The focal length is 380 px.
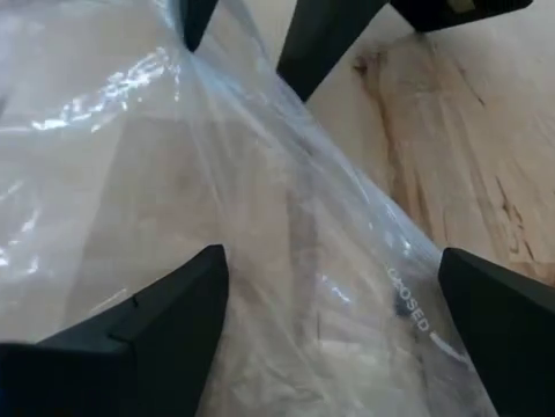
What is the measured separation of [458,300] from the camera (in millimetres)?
95

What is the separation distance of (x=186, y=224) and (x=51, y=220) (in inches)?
1.54

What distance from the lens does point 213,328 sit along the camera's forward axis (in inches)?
3.62

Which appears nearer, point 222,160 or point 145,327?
point 145,327

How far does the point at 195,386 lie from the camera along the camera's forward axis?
0.271ft

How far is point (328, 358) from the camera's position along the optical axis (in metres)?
0.10

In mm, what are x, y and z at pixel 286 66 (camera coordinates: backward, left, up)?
(-113, -3, 43)

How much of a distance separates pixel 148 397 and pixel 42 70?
5.40 inches

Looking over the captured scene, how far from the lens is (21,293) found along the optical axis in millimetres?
102

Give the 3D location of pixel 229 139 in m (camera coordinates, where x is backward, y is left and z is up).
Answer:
(-0.133, 0.016, 0.024)

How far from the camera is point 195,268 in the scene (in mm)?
90

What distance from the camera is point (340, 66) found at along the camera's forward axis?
15.6 cm

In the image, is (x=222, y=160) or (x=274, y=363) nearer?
(x=274, y=363)

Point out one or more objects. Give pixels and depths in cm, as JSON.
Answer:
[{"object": "bag", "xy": [109, 174], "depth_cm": 12.3}]

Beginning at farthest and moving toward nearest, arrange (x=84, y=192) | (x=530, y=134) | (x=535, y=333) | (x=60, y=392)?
1. (x=530, y=134)
2. (x=84, y=192)
3. (x=535, y=333)
4. (x=60, y=392)

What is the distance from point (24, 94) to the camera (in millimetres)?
140

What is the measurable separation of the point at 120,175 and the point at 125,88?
4.0 cm
